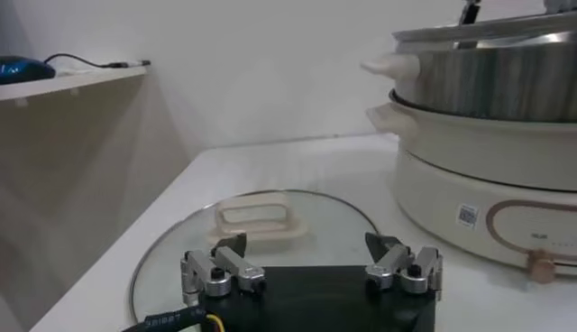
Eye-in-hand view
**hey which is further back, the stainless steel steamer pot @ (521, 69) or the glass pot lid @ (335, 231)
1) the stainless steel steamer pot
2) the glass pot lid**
2

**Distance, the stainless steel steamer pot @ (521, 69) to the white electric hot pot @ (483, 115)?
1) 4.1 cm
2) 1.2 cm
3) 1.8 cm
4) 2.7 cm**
1

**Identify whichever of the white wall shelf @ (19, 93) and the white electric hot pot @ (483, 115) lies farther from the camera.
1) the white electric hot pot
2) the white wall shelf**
2

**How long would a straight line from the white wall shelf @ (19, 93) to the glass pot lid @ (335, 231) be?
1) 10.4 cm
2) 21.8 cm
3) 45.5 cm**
3

